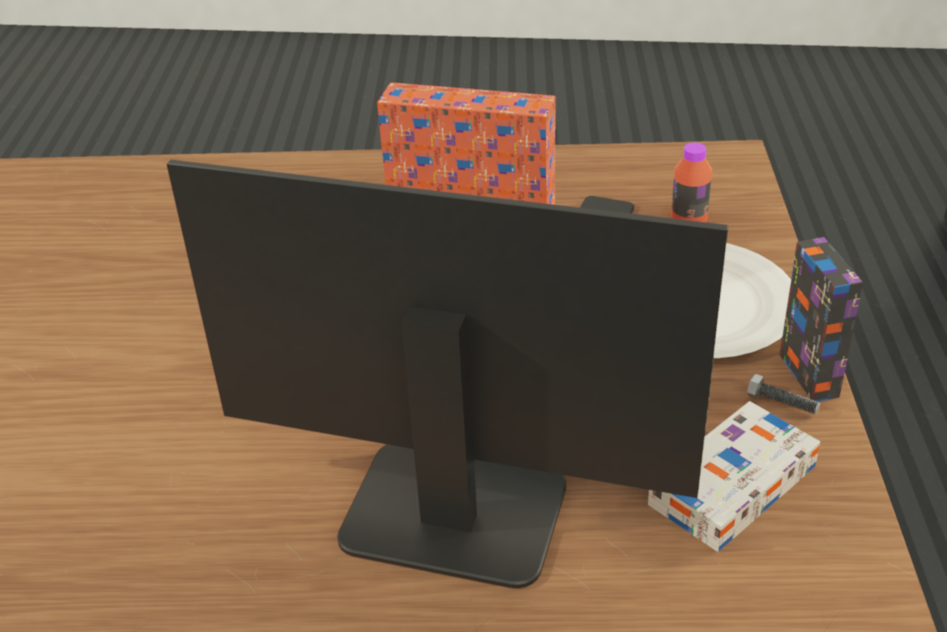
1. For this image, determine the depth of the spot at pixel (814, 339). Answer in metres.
about 1.34 metres
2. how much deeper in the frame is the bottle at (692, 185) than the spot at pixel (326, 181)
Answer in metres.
about 0.61 metres
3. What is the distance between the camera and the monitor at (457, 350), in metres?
about 1.08 metres
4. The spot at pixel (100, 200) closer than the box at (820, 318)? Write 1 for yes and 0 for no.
0
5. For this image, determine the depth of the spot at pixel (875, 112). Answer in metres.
about 3.35 metres
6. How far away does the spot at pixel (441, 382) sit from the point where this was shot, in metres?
about 1.11 metres
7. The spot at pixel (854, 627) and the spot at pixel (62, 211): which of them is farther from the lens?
the spot at pixel (62, 211)
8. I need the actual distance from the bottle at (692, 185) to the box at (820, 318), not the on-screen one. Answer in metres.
about 0.38 metres
